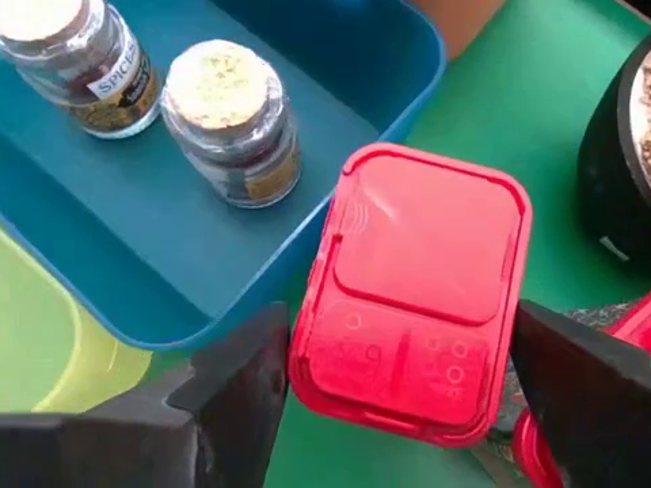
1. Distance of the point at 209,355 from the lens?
3.1 inches
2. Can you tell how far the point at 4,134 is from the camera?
7.5 inches
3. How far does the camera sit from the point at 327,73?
7.5 inches
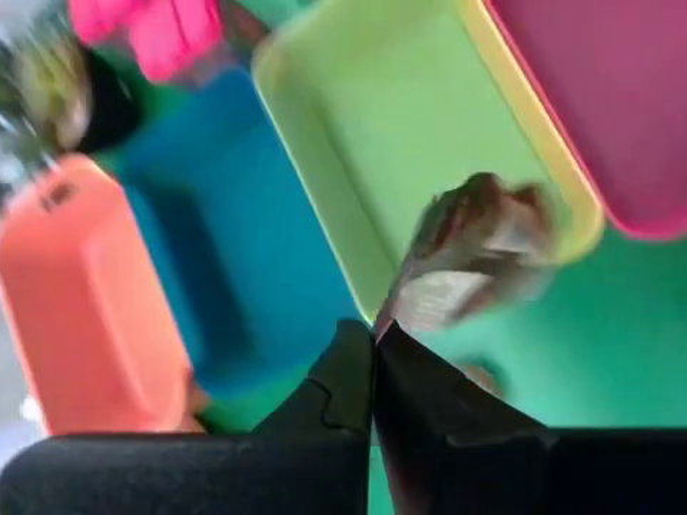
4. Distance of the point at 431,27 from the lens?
12.1 inches
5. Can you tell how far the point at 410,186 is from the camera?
11.9 inches
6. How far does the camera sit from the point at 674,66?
9.7 inches
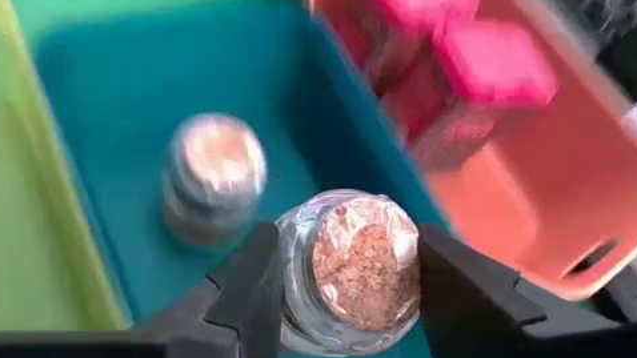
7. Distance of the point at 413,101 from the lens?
8.7 inches
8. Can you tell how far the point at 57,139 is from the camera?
4.9 inches
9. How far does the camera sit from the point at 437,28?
8.2 inches
